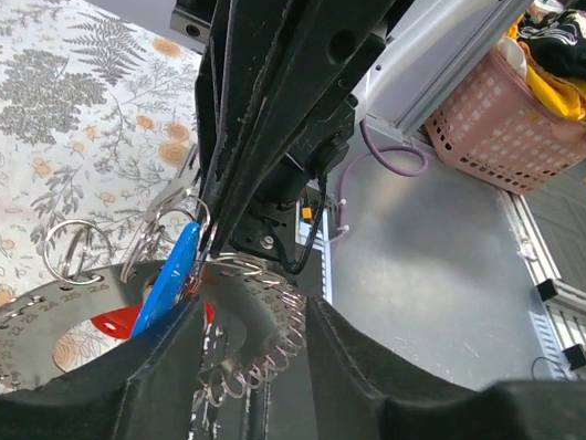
| estimated width of the pink basket at 492,131 (inches) | 6.5 |
| nearer the camera, the blue teardrop plastic key tag at 177,268 or the pink basket at 492,131 | blue teardrop plastic key tag |
| distance from the pink basket at 492,131 to the blue teardrop plastic key tag at 177,268 (inches) | 28.4 |
